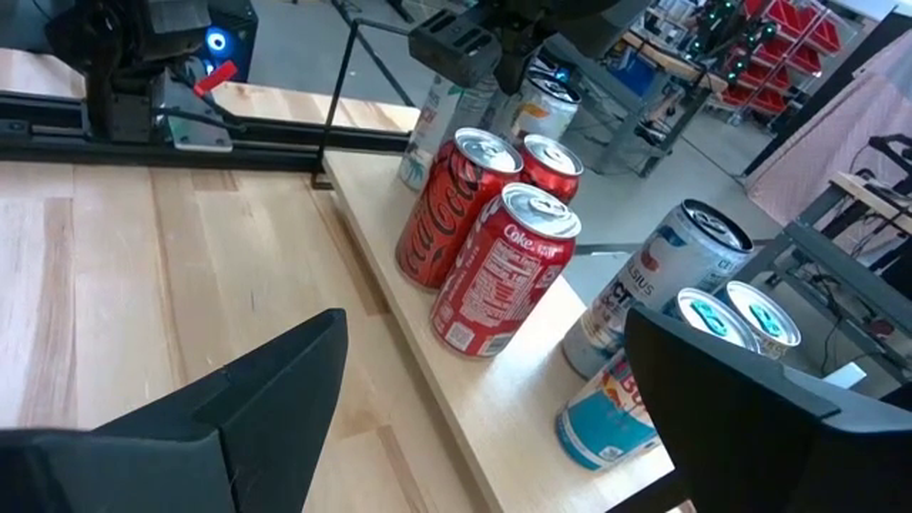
**Which border of the image, right or left, is nearer to the white can seen at (691,255)?
A) left
B) right**
B

**After giving the photo a quarter turn to the right, is the gripper below or above the blue can seen at (606,432)?
A) below
B) above**
B

**A stop to keep the blue can seen at (606,432) from being shoved away by the gripper should go on which side of the blue can seen at (606,432), left or right, in the camera's view?
A) left
B) right**
B

